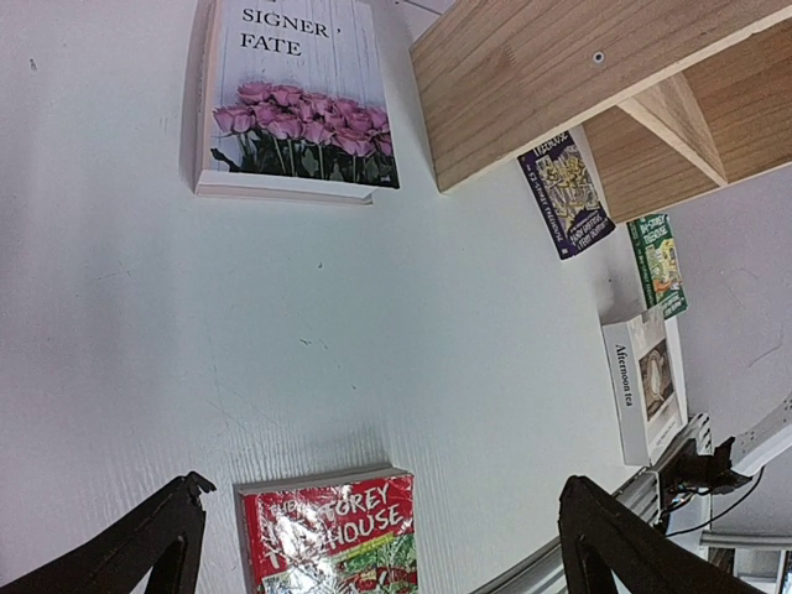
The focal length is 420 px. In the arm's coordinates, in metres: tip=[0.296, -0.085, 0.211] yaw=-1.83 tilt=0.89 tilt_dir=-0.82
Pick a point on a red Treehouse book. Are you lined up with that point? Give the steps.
Red Treehouse book: pixel (328, 535)
Going straight down, the gripper lands at: (218, 438)
Error right in the picture ≈ 0.076 m
Error up in the picture ≈ -0.071 m
Picture right, in the arm's axes = (cos(yaw), sin(yaw)) = (cos(-1.83), sin(-1.83)) = (-0.256, -0.967)
Picture up, in the arm's axes = (-sin(yaw), cos(yaw)) = (0.967, -0.256)
Move = error right * picture right + error up * picture up = 0.076 * (-0.256, -0.967) + (-0.071) * (0.967, -0.256) = (-0.088, -0.055) m
Goal = tip + move = (0.296, -0.085) + (-0.088, -0.055) = (0.208, -0.140) m
Length of the move = sqrt((-0.088)^2 + (-0.055)^2) = 0.104 m
Lined up (within 0.02 m)? 0.104 >= 0.02, so no
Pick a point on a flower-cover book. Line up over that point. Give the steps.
Flower-cover book: pixel (295, 124)
Going straight down, the gripper lands at: (218, 438)
Error right in the picture ≈ 0.024 m
Error up in the picture ≈ 0.227 m
Picture right, in the arm's axes = (cos(yaw), sin(yaw)) = (cos(-1.83), sin(-1.83)) = (-0.256, -0.967)
Picture up, in the arm's axes = (-sin(yaw), cos(yaw)) = (0.967, -0.256)
Move = error right * picture right + error up * picture up = 0.024 * (-0.256, -0.967) + 0.227 * (0.967, -0.256) = (0.213, -0.081) m
Goal = tip + move = (0.296, -0.085) + (0.213, -0.081) = (0.509, -0.166) m
Length of the move = sqrt(0.213^2 + (-0.081)^2) = 0.228 m
Lined up to begin with (within 0.02 m)? 0.228 >= 0.02, so no
